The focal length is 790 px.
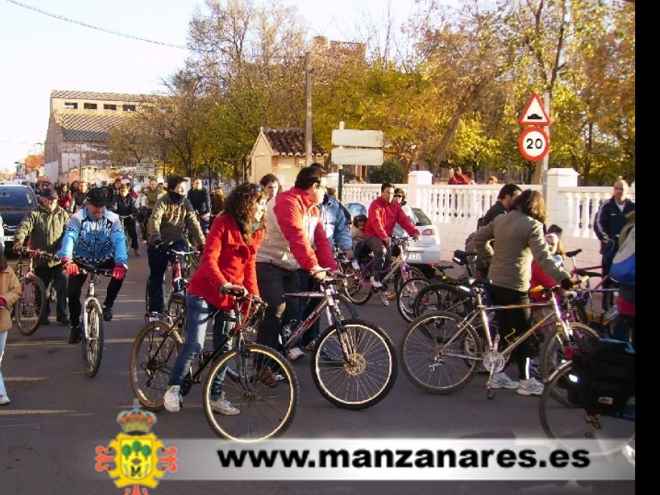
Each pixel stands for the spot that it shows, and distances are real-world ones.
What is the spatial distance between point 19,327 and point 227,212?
468 centimetres

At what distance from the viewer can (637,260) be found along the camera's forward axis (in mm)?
3579

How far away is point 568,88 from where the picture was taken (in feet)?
22.2

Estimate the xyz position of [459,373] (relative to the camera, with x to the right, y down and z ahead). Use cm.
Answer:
(109, 107, 678)

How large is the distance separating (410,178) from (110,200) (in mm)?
8296

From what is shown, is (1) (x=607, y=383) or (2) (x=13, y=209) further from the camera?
(2) (x=13, y=209)

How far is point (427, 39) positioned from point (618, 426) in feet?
59.8

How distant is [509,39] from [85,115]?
193 feet

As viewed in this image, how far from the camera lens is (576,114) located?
18.2 ft

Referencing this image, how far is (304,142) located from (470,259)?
23.2 m

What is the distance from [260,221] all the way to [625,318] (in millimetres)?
2549

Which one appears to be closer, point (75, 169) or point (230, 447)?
point (230, 447)

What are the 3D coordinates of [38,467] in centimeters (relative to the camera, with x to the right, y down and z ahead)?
(-181, 137, 477)

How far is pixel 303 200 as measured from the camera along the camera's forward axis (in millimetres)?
7287

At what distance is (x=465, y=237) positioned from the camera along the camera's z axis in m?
17.5

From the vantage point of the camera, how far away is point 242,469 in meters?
4.88

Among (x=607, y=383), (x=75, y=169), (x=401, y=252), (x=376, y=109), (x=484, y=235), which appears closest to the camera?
(x=607, y=383)

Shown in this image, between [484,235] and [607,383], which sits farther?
[484,235]

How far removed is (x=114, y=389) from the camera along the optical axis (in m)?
6.67

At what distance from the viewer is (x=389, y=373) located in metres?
6.10

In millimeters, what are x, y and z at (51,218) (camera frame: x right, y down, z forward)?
(-3381, -357, 9338)

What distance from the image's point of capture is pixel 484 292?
7.17 m

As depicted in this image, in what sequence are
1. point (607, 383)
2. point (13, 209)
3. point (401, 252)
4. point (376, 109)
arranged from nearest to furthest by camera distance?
point (607, 383) < point (401, 252) < point (13, 209) < point (376, 109)
